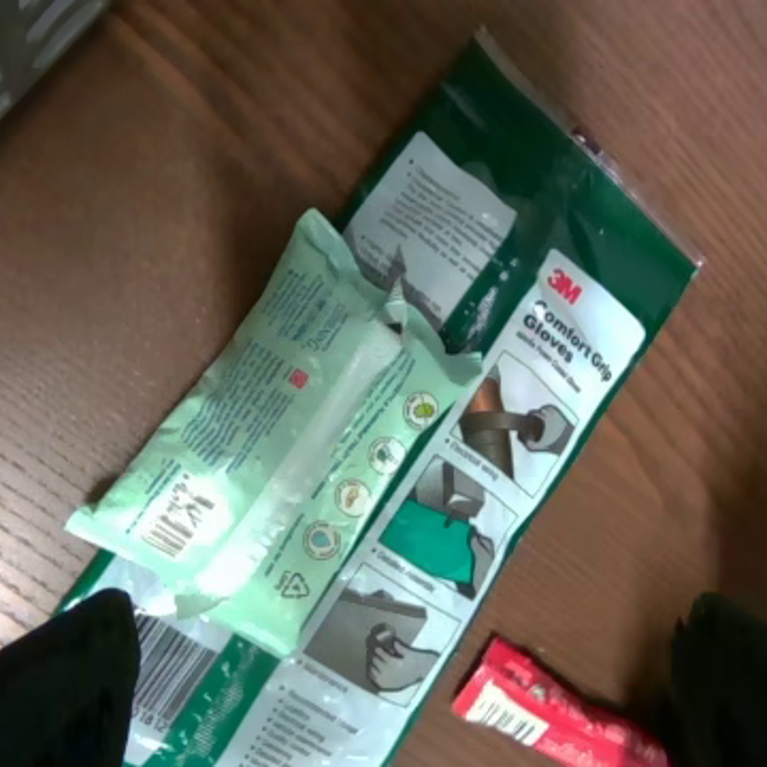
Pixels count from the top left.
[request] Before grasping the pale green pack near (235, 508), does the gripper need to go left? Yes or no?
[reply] yes
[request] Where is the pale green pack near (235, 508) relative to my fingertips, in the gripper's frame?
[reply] left 52 mm; down 58 mm; forward 107 mm
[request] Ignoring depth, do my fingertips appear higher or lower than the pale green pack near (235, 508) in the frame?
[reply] lower
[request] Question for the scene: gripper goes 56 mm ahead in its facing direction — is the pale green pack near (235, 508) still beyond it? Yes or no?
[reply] yes
